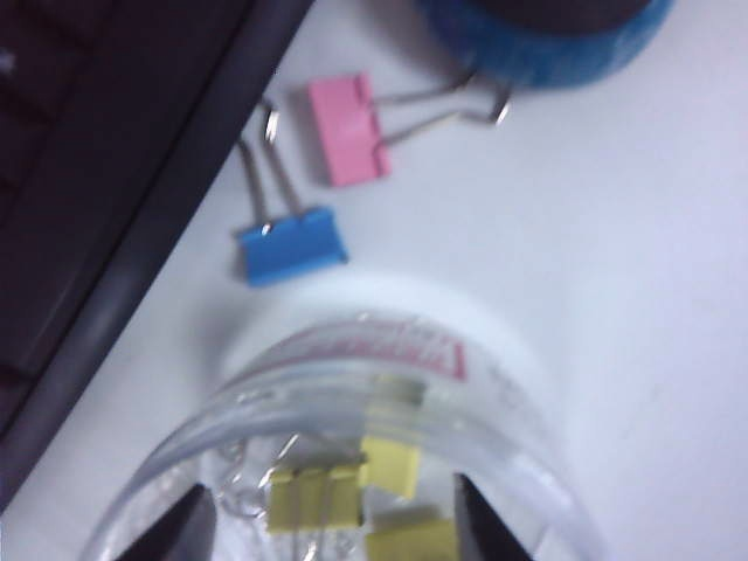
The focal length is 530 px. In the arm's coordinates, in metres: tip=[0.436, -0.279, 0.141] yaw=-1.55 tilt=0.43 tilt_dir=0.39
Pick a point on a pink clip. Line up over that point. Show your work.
Pink clip: pixel (357, 157)
Spot straight below the gripper: (379, 402)
Error right in the image ~ -0.006 m
Error up in the image ~ 0.064 m
Image right, in the arm's axes = (cos(yaw), sin(yaw)) = (cos(-1.55), sin(-1.55)) = (0.021, -1.000)
Image up, in the arm's axes = (-sin(yaw), cos(yaw)) = (1.000, 0.021)
Move = error right * image right + error up * image up = -0.006 * (0.021, -1.000) + 0.064 * (1.000, 0.021) = (0.064, 0.007) m
New position = tip + move = (0.436, -0.279) + (0.064, 0.007) = (0.500, -0.272) m
Length of the move = sqrt(0.064**2 + 0.007**2) = 0.064 m
Lined up already (within 0.02 m)? 0.064 >= 0.02, so no
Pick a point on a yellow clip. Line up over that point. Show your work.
Yellow clip: pixel (310, 499)
Spot straight below the gripper: (379, 402)
Error right in the image ~ -0.017 m
Error up in the image ~ -0.026 m
Image right, in the arm's axes = (cos(yaw), sin(yaw)) = (cos(-1.55), sin(-1.55)) = (0.021, -1.000)
Image up, in the arm's axes = (-sin(yaw), cos(yaw)) = (1.000, 0.021)
Move = error right * image right + error up * image up = -0.017 * (0.021, -1.000) + (-0.026) * (1.000, 0.021) = (-0.026, 0.016) m
New position = tip + move = (0.436, -0.279) + (-0.026, 0.016) = (0.410, -0.263) m
Length of the move = sqrt((-0.026)**2 + 0.016**2) = 0.031 m
Lined up already (within 0.02 m)? 0.031 >= 0.02, so no
